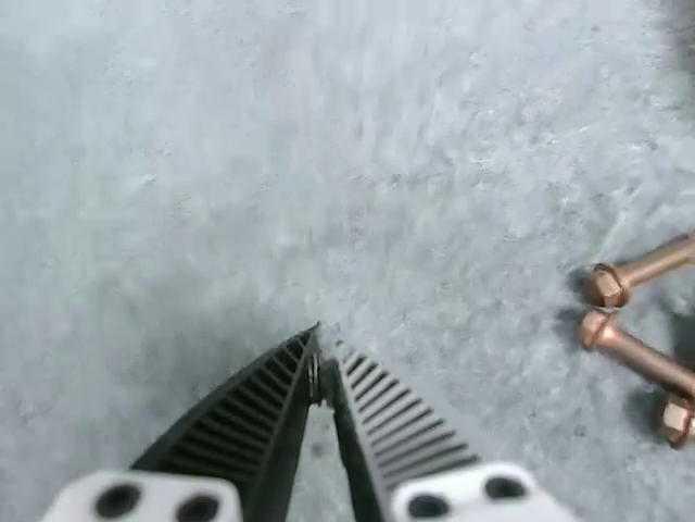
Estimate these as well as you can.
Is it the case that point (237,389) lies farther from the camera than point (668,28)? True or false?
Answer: false
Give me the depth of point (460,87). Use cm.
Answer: roughly 28.4 centimetres
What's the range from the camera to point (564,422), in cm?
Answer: roughly 19.0 centimetres
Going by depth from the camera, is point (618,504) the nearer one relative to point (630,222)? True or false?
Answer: true
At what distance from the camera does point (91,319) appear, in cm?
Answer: roughly 26.6 centimetres
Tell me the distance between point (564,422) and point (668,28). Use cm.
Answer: roughly 22.9 centimetres
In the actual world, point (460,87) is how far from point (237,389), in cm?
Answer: roughly 23.8 centimetres
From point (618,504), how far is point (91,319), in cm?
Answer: roughly 25.7 centimetres
